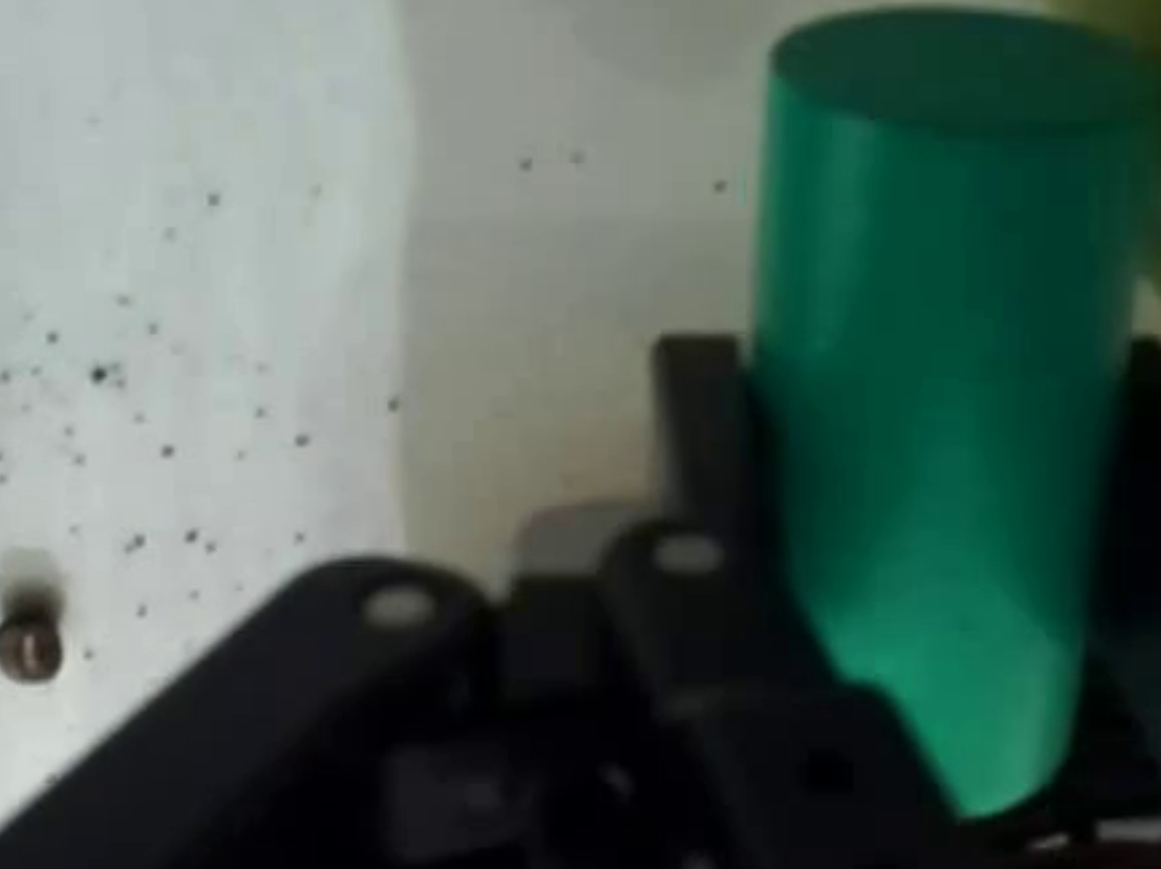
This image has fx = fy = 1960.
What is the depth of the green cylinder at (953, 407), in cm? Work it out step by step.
Actual size ≈ 2.8 cm
Opposite edges: (749, 375), (1111, 433)
Size in pixels = √((1111 − 749)² + (433 − 375)²) = 367 px
Distance = focal length × actual size / size in pixels = 1960 × 2.8 / 367 = 15.0 cm
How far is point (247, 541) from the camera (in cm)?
23.6
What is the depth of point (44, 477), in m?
0.23
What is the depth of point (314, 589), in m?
0.12
